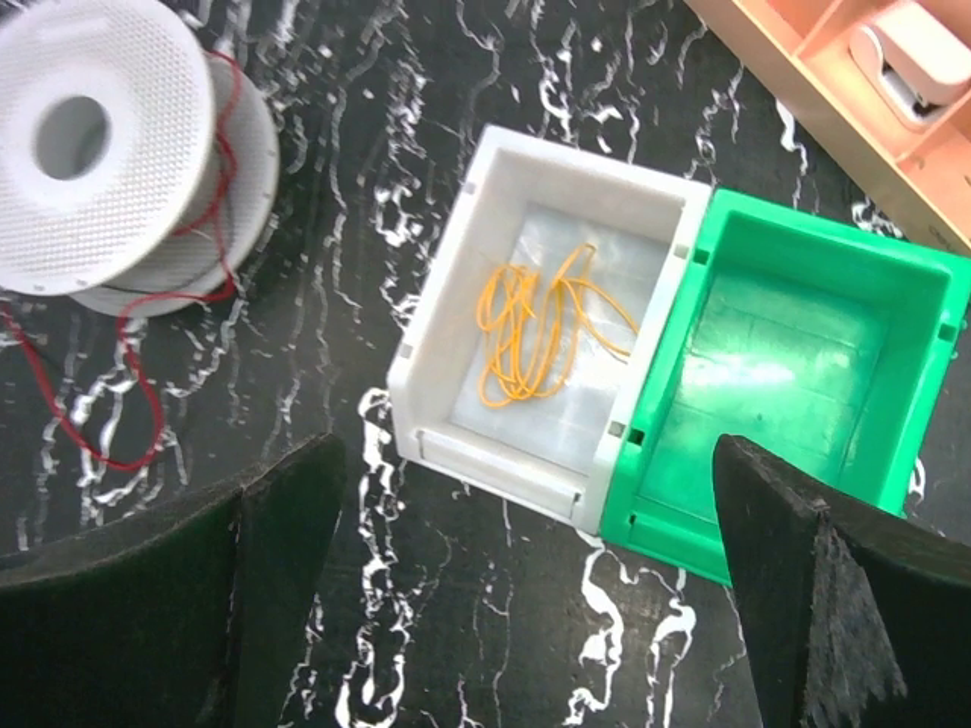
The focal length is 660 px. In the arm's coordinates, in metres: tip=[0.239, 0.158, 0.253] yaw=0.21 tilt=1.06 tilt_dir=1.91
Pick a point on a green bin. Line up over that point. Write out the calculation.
Green bin: at (788, 395)
Where the gripper would land: (615, 467)
Gap right in the picture ≈ 0.087 m
Gap up in the picture ≈ 0.041 m
Picture right, in the arm's axes = (cos(yaw), sin(yaw)) = (cos(0.21), sin(0.21)) = (0.978, 0.208)
Picture up, in the arm's axes = (-sin(yaw), cos(yaw)) = (-0.208, 0.978)
Move = gap right × picture right + gap up × picture up = 0.087 × (0.978, 0.208) + 0.041 × (-0.208, 0.978) = (0.077, 0.058) m
New position = tip + move = (0.239, 0.158) + (0.077, 0.058) = (0.316, 0.216) m
Length of the move = √(0.077² + 0.058²) = 0.096 m
Already lined up (within 0.02 m)? 0.096 ≥ 0.02, so no
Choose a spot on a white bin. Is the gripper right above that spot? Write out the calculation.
White bin: at (439, 357)
Where the gripper would land: (615, 467)
Gap right in the picture ≈ -0.097 m
Gap up in the picture ≈ 0.060 m
Picture right, in the arm's axes = (cos(yaw), sin(yaw)) = (cos(0.21), sin(0.21)) = (0.978, 0.208)
Picture up, in the arm's axes = (-sin(yaw), cos(yaw)) = (-0.208, 0.978)
Move = gap right × picture right + gap up × picture up = -0.097 × (0.978, 0.208) + 0.060 × (-0.208, 0.978) = (-0.107, 0.039) m
New position = tip + move = (0.239, 0.158) + (-0.107, 0.039) = (0.132, 0.197) m
Length of the move = √((-0.107)² + 0.039²) = 0.114 m
Lined up (within 0.02 m)? 0.114 ≥ 0.02, so no
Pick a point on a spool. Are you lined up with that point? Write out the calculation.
Spool: at (75, 144)
Where the gripper would land: (615, 467)
Gap right in the picture ≈ -0.346 m
Gap up in the picture ≈ 0.210 m
Picture right, in the arm's axes = (cos(yaw), sin(yaw)) = (cos(0.21), sin(0.21)) = (0.978, 0.208)
Picture up, in the arm's axes = (-sin(yaw), cos(yaw)) = (-0.208, 0.978)
Move = gap right × picture right + gap up × picture up = -0.346 × (0.978, 0.208) + 0.210 × (-0.208, 0.978) = (-0.382, 0.133) m
New position = tip + move = (0.239, 0.158) + (-0.382, 0.133) = (-0.143, 0.291) m
Length of the move = √((-0.382)² + 0.133²) = 0.404 m
Lined up (within 0.02 m)? 0.404 ≥ 0.02, so no
